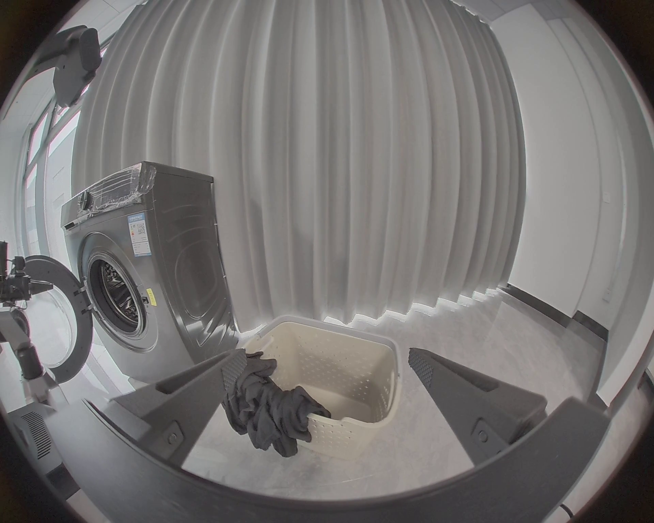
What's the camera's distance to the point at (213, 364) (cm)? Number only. 6.9
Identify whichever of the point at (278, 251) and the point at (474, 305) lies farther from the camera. point at (474, 305)
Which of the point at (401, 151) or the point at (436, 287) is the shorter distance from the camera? point at (401, 151)
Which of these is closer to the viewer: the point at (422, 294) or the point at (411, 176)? point at (411, 176)
